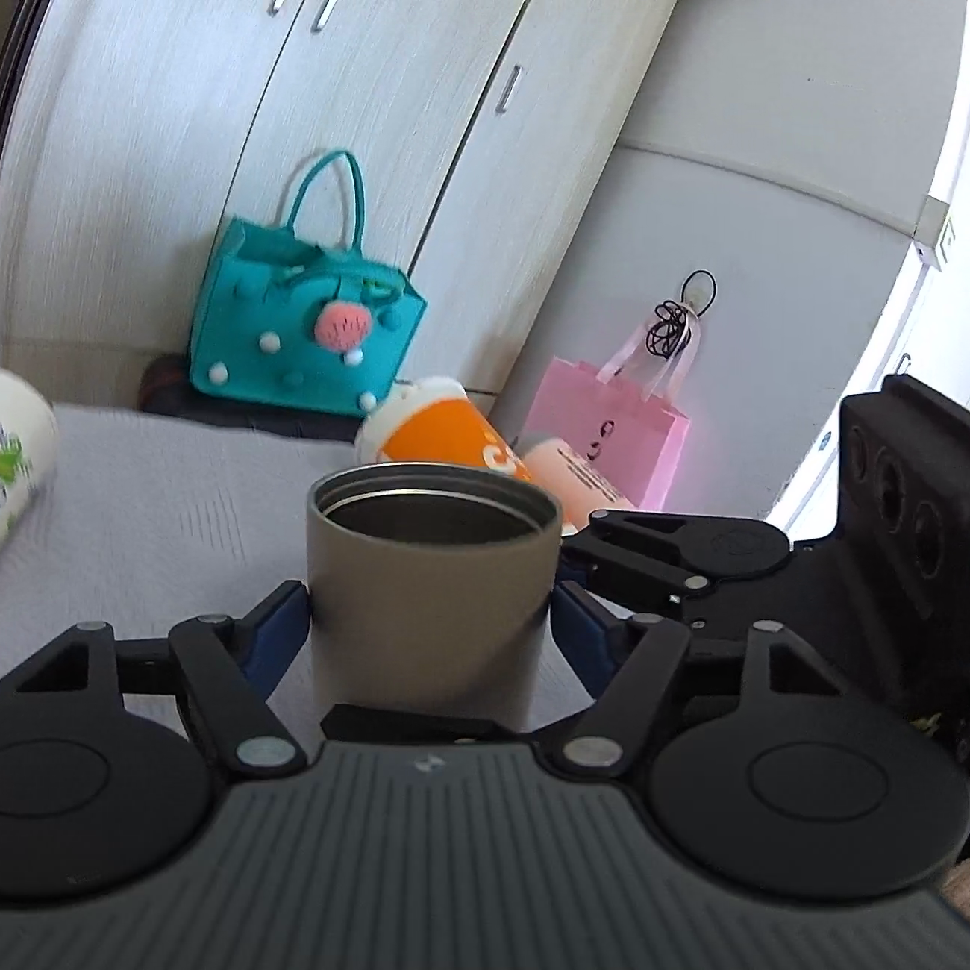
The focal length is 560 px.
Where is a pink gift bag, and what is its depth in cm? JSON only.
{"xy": [611, 415], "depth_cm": 92.7}
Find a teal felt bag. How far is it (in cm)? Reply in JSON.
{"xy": [296, 324], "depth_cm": 68.3}
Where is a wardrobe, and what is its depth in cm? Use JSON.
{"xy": [142, 126], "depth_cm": 58.7}
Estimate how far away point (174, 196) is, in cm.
67.2
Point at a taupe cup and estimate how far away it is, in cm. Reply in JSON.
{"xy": [428, 564], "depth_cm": 12.2}
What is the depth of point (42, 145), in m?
0.522
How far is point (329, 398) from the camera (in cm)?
77.9
